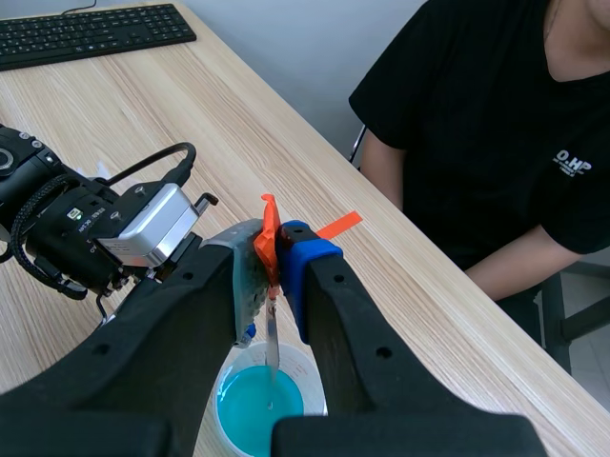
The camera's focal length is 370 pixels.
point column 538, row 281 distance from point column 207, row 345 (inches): 28
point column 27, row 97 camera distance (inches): 22
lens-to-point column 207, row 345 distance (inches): 4
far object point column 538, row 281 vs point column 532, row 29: point column 538, row 281
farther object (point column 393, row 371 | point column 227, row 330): point column 227, row 330
